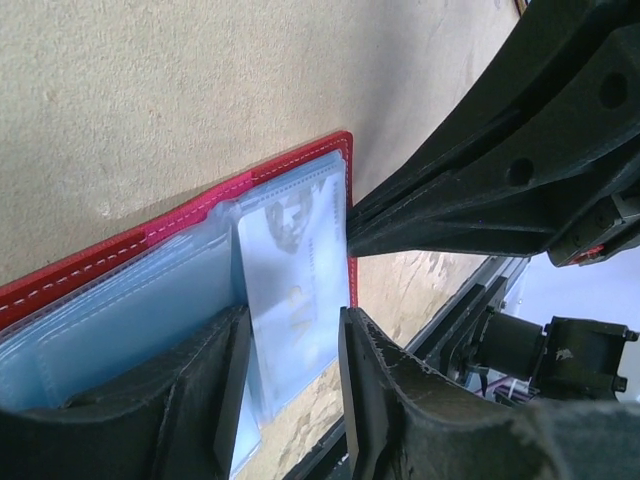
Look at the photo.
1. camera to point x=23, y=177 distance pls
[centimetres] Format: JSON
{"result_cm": 8.8}
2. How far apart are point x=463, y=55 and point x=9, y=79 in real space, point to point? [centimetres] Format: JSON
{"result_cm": 25.1}
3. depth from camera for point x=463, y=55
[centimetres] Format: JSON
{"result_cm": 26.7}
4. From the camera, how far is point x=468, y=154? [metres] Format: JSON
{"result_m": 0.143}
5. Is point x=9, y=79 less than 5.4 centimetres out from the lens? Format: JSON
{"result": false}
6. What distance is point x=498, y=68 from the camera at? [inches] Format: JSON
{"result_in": 5.2}
